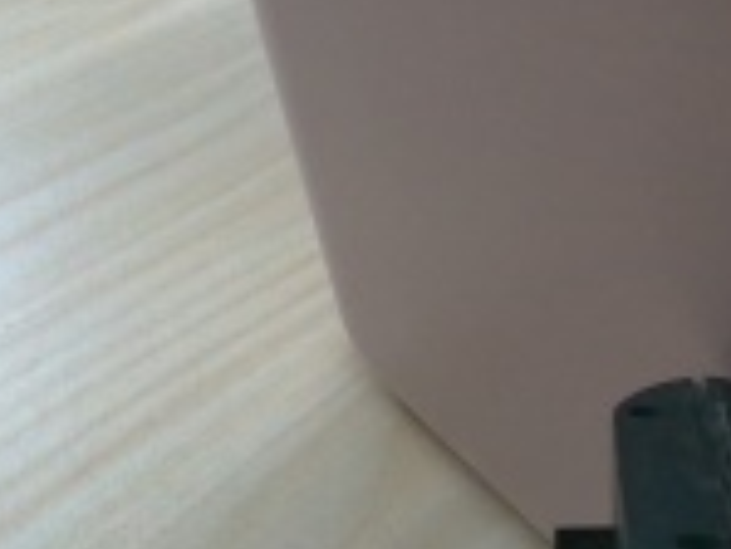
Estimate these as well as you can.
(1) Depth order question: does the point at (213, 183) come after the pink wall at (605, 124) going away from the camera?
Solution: yep
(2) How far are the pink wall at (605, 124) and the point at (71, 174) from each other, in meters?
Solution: 0.186 meters
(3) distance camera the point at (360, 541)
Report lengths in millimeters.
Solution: 182 millimeters
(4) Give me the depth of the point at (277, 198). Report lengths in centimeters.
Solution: 24.6 centimeters
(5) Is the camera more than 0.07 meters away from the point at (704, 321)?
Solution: yep
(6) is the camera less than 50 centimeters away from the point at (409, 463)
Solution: yep
